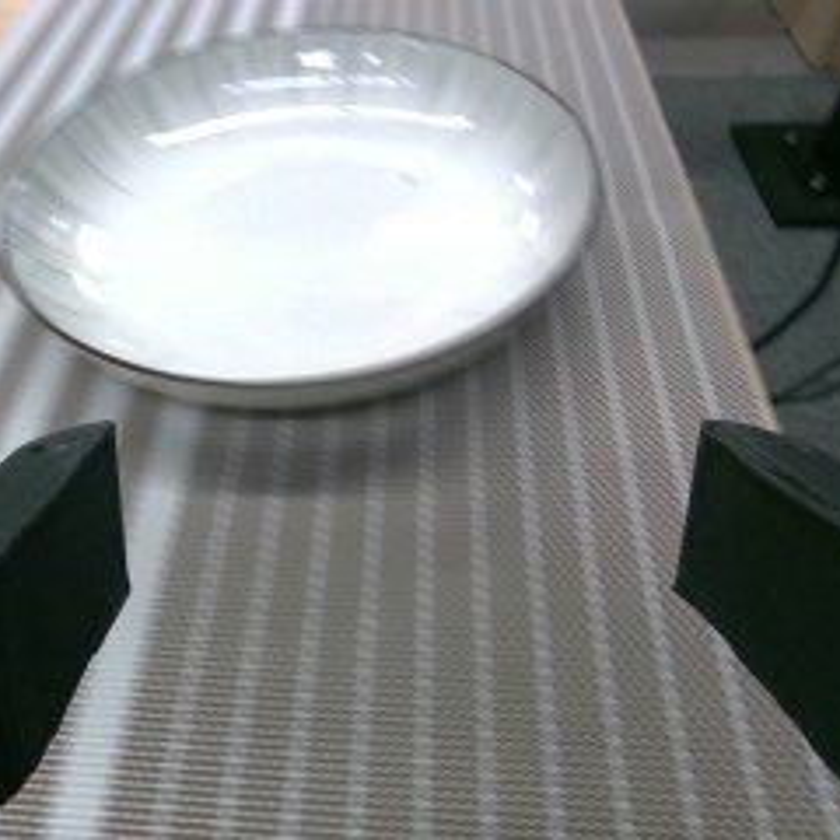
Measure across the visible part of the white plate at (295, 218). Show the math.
Actual size ≈ 17.4 cm
Edge pixels: (1, 272), (594, 167)
Apparent size = √((594 − 1)² + (272 − 167)²) = 602 px
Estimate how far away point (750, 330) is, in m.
1.108
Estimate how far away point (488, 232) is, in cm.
24.5
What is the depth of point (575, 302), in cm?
23.2
